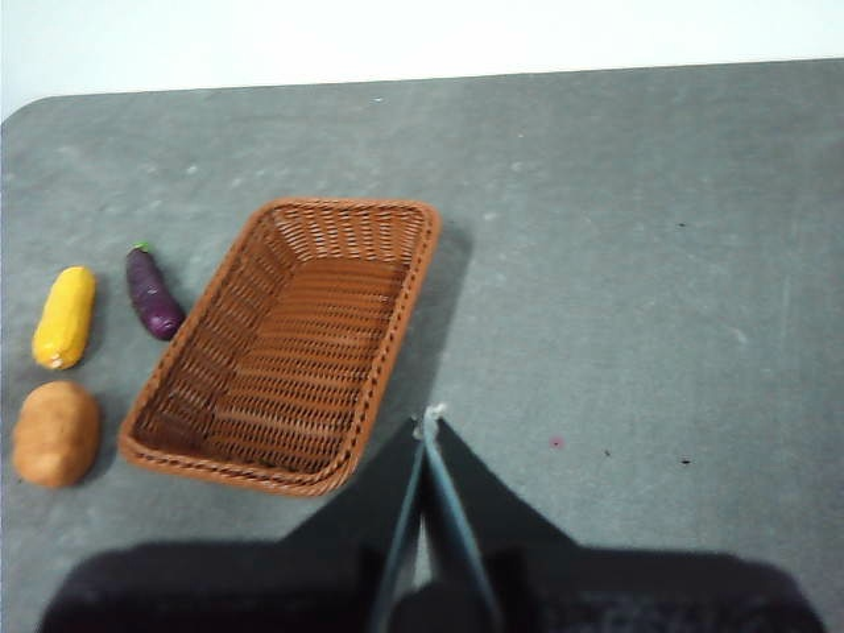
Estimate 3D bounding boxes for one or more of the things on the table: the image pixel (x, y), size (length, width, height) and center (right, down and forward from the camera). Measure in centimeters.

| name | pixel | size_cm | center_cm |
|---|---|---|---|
| brown potato | [57, 431] | [7.9, 4.8, 5.2] | [-29.1, 10.1, 49.1] |

